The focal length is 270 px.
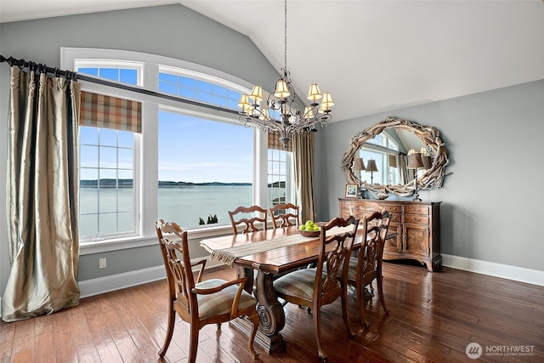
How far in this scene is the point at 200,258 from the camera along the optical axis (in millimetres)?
3988

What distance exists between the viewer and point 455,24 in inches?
131

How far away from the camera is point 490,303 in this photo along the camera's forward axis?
2906 millimetres

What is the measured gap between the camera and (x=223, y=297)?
1.89 m

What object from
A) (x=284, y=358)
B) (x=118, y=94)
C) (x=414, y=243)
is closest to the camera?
(x=284, y=358)

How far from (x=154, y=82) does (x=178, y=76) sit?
1.62ft

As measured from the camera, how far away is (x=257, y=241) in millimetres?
2627

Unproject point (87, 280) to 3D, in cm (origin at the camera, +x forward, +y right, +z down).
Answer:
(309, -214, 115)

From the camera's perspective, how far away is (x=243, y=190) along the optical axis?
486 cm

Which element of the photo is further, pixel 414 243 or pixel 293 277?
pixel 414 243

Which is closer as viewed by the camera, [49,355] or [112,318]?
[49,355]

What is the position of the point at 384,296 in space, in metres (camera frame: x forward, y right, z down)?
(3.10, 1.31, 1.33)

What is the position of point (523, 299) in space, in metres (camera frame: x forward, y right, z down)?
(3.00, 2.83, 1.33)

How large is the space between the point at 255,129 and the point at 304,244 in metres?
2.93

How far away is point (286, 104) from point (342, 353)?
7.28 ft

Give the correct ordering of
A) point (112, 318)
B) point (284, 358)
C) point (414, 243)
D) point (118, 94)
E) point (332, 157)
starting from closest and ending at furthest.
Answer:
point (284, 358) → point (112, 318) → point (118, 94) → point (414, 243) → point (332, 157)

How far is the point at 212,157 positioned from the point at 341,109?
2.76m

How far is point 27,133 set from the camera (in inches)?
104

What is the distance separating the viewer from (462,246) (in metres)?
4.09

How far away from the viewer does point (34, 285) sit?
2664 millimetres

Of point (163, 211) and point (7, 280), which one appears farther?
point (163, 211)

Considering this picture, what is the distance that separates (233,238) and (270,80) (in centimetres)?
354

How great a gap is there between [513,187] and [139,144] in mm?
5171
